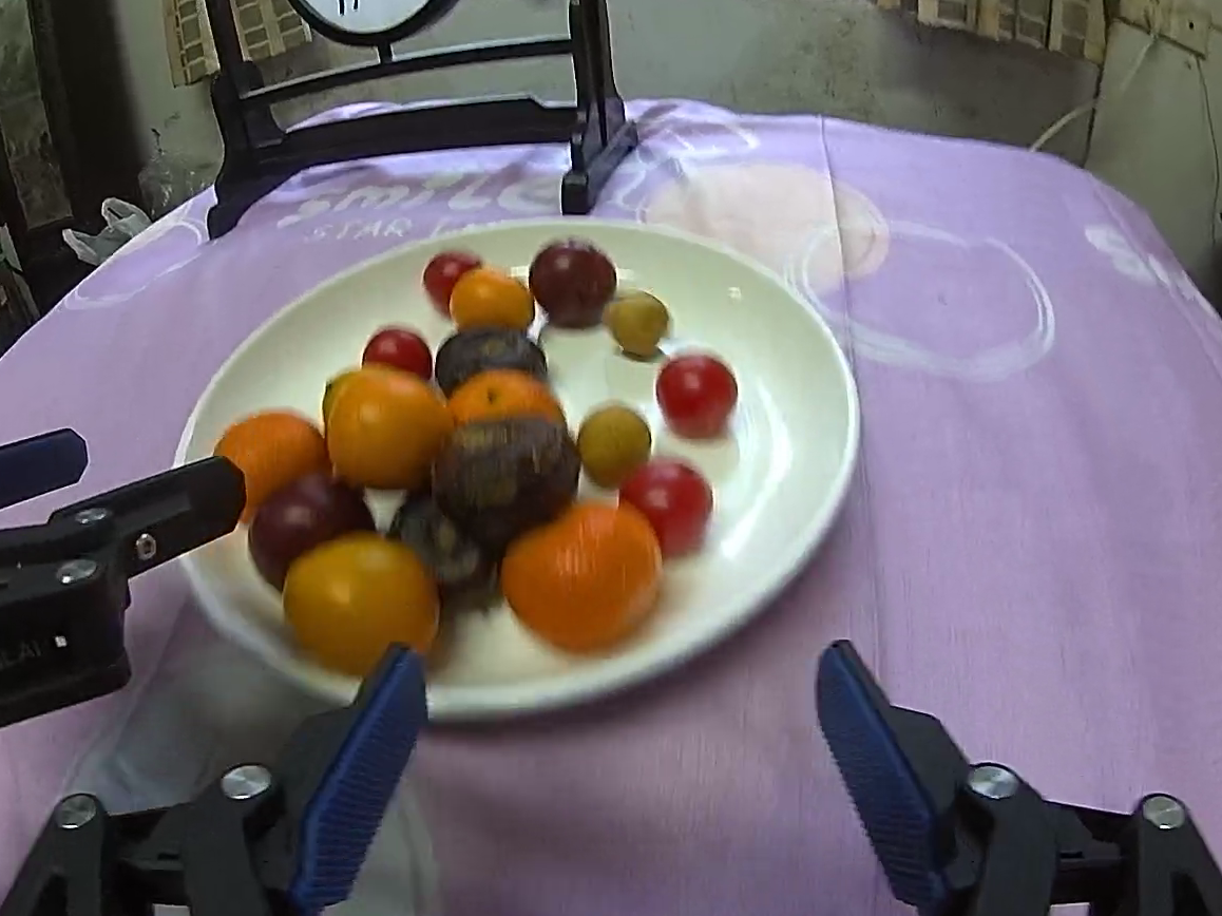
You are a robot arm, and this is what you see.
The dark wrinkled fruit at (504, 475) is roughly 3.8cm across.
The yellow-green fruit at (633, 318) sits 26.6cm from the camera.
